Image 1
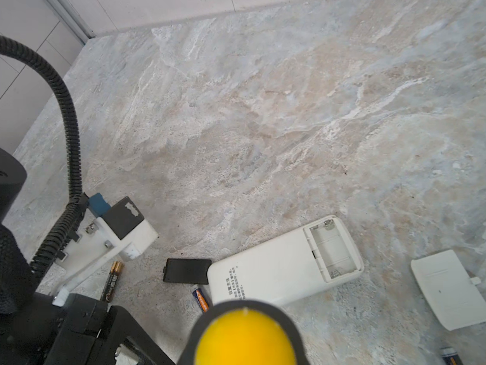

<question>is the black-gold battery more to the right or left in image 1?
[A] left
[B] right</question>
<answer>[A] left</answer>
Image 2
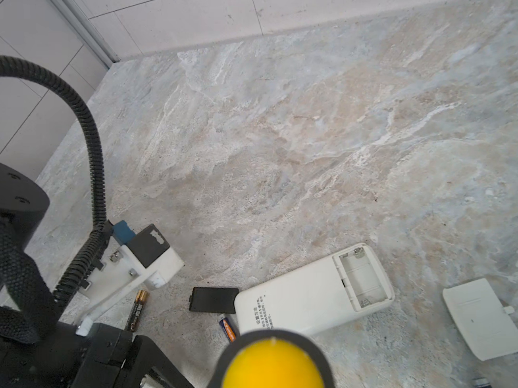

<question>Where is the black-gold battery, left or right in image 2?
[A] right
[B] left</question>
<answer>[B] left</answer>
